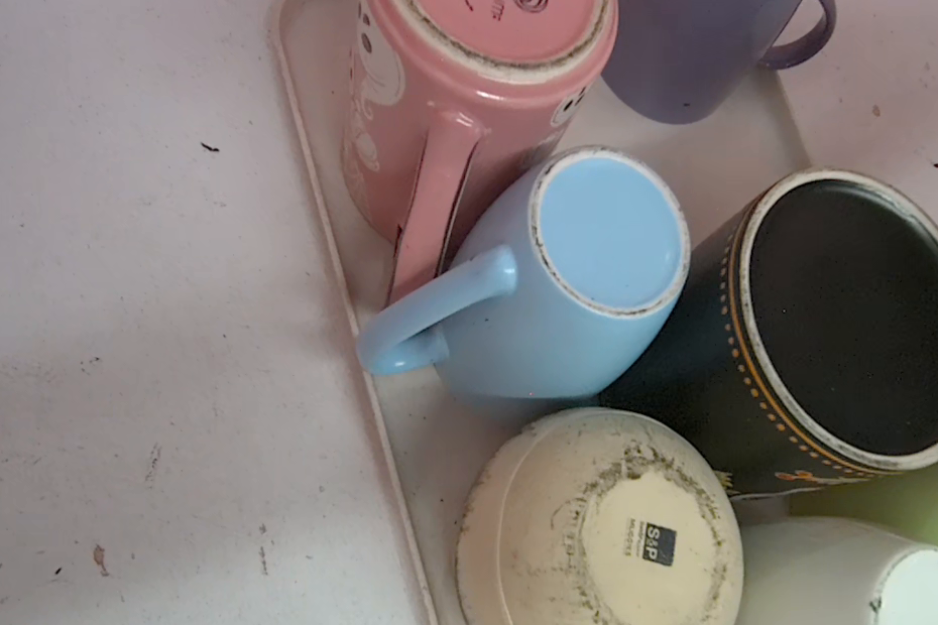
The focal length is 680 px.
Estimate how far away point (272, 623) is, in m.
0.257
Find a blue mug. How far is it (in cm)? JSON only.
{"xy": [550, 303], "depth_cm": 21.0}
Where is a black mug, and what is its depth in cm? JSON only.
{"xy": [813, 366], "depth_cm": 22.2}
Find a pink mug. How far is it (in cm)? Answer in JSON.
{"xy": [483, 42], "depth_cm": 20.8}
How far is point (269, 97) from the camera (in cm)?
31.1
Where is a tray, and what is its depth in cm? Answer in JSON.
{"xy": [725, 156], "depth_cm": 37.7}
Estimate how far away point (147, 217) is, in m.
0.282
